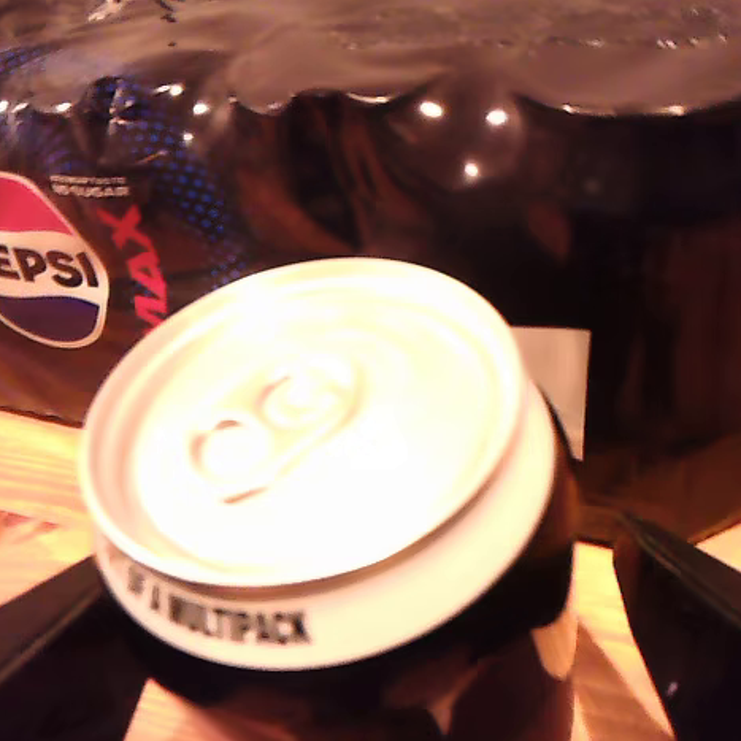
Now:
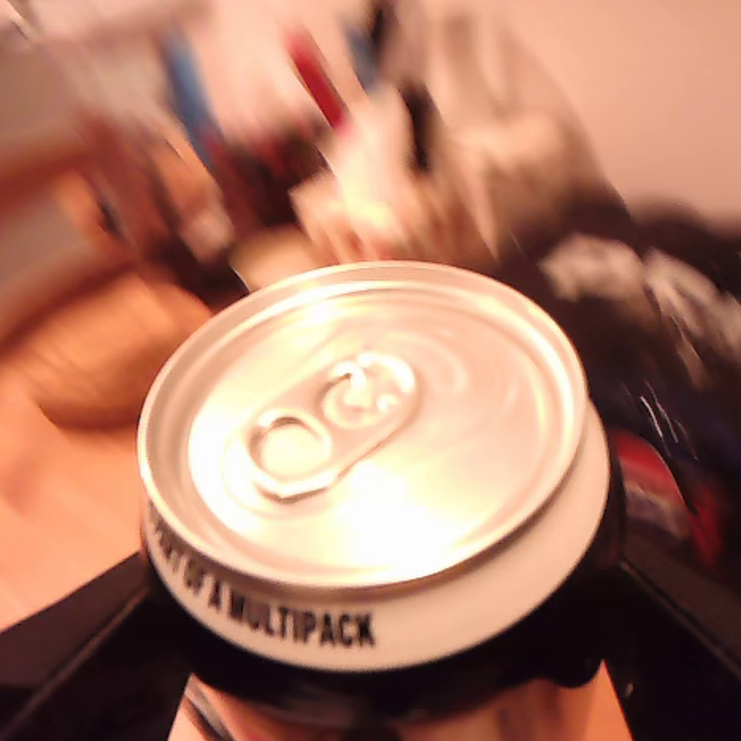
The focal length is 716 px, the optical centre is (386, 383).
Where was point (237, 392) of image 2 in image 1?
moved
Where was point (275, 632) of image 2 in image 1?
moved
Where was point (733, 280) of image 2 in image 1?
out of view
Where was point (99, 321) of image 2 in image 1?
out of view
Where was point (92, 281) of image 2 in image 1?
out of view
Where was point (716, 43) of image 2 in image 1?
out of view
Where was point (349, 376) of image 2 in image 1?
moved
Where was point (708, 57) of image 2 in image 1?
out of view
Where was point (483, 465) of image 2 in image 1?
moved
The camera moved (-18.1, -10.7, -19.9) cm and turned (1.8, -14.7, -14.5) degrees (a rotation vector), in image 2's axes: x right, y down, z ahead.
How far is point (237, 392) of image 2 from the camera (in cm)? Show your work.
Match in image 1: it moved, so can't triangulate
Depth by eye ≈ 8.7 cm
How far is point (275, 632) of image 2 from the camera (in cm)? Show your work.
Match in image 1: it moved, so can't triangulate
Depth by eye ≈ 7.1 cm
